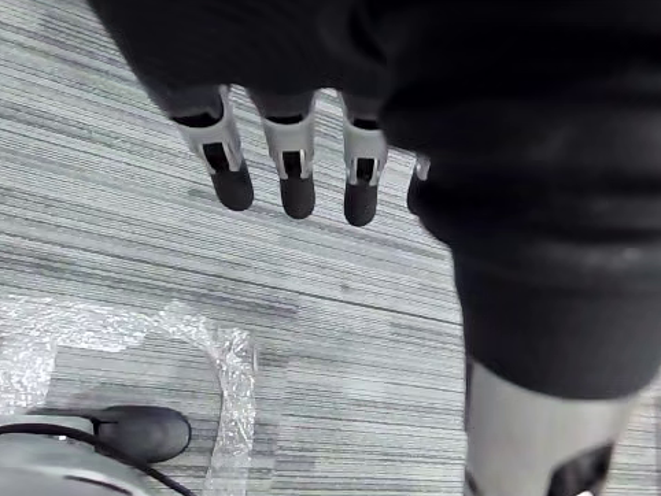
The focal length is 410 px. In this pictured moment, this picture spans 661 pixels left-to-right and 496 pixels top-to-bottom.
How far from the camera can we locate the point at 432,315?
68.1cm

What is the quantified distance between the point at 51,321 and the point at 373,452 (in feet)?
1.529

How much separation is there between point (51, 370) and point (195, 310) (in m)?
0.174

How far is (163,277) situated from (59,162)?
0.194 m

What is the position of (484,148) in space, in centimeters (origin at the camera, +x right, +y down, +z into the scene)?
(1.8, -1.2, 5.0)

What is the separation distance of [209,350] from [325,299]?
179 millimetres

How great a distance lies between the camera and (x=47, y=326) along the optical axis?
1.692 ft

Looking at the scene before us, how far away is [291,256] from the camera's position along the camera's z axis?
62.2 cm

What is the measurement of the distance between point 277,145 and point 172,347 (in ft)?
1.539

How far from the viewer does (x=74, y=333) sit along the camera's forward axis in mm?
523

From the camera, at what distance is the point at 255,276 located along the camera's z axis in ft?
1.970

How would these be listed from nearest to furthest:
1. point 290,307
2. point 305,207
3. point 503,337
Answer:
point 503,337 → point 305,207 → point 290,307

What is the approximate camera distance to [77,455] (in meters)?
0.229

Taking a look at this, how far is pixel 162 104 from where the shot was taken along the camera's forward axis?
4.49 inches

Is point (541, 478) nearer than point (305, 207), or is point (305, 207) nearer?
point (541, 478)

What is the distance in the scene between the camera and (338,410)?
1.952 feet

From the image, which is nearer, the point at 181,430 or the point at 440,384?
the point at 181,430

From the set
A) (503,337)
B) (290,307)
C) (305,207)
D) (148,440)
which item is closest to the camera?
(503,337)

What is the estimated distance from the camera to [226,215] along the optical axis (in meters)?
0.610

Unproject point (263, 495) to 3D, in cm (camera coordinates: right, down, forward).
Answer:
(-9.0, 33.3, 53.8)

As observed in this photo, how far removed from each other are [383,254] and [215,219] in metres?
0.263

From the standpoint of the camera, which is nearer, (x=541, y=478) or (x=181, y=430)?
(x=541, y=478)

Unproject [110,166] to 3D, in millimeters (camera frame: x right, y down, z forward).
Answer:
(-292, -106, 581)
